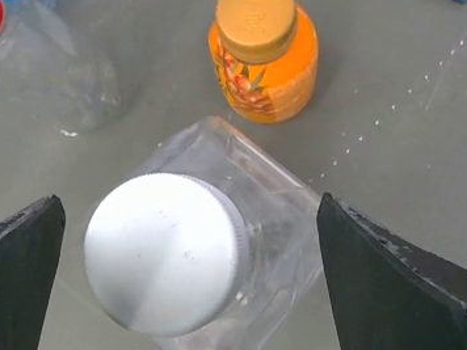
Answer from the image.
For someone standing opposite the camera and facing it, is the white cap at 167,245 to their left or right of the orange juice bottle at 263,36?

Right

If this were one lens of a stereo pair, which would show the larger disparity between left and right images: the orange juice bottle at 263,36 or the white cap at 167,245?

The white cap

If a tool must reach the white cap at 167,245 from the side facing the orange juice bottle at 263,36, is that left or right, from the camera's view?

Right

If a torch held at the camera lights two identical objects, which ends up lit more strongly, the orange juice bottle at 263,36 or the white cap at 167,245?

The white cap

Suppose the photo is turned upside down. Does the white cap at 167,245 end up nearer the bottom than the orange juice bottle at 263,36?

No

